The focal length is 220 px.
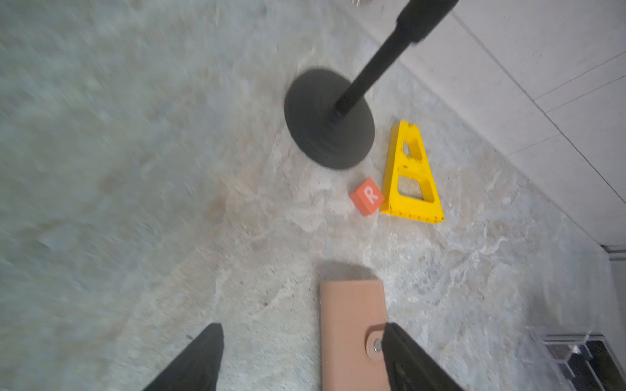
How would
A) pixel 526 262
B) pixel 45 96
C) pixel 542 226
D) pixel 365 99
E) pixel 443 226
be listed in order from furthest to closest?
1. pixel 542 226
2. pixel 526 262
3. pixel 443 226
4. pixel 365 99
5. pixel 45 96

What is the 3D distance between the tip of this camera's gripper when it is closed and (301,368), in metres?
0.11

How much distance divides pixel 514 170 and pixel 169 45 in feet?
1.96

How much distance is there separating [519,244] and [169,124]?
1.754ft

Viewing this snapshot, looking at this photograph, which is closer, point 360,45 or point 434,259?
point 434,259

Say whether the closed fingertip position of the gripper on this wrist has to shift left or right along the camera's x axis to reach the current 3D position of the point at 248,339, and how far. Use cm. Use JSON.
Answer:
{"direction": "left", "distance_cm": 4.2}

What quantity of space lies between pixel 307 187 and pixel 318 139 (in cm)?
5.1

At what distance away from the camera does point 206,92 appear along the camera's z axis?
0.20 metres

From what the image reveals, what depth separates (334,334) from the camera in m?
0.19

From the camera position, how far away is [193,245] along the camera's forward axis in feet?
0.55

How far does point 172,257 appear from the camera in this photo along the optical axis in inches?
6.32

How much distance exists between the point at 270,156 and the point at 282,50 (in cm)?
12.8

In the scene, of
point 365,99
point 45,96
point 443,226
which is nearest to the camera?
point 45,96

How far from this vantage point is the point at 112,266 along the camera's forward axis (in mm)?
145

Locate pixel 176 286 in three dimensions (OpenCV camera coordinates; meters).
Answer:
(-0.092, 0.055, 0.157)

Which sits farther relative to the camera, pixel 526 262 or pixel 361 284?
pixel 526 262

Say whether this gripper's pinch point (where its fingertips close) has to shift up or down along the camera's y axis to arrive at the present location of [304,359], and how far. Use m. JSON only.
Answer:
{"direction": "down", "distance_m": 0.071}

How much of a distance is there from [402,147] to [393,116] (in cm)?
5.4

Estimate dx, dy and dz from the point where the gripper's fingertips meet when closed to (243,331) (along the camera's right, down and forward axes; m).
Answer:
(-0.046, 0.040, 0.074)

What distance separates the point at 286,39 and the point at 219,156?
0.17m

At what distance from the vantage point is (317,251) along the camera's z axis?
211mm

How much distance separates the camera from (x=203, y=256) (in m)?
0.17

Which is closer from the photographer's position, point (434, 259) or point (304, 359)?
point (304, 359)

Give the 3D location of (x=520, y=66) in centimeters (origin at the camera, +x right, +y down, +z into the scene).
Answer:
(34.6, -20.8, 34.8)

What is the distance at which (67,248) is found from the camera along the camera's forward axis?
0.453 feet

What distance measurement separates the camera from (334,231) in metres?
0.23

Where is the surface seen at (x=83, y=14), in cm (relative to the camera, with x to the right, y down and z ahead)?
(-17.4, -14.3, 17.3)
